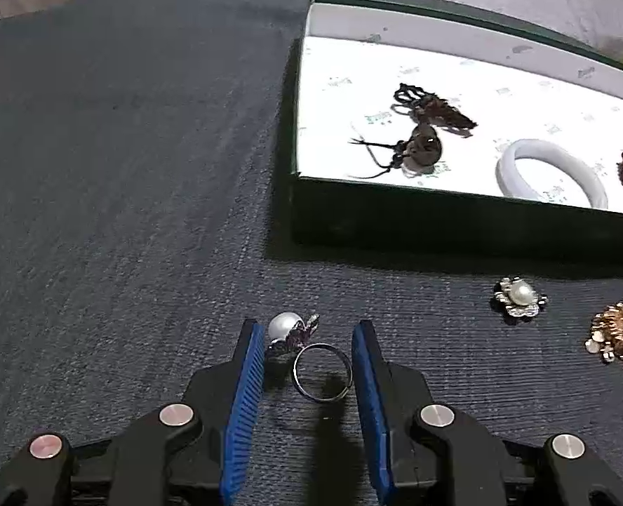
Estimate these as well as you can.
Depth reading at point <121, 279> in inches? about 6.1 inches
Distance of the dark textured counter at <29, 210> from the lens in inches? about 6.7 inches
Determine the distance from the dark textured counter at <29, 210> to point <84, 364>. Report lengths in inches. about 3.5 inches
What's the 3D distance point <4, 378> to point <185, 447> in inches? about 4.0 inches
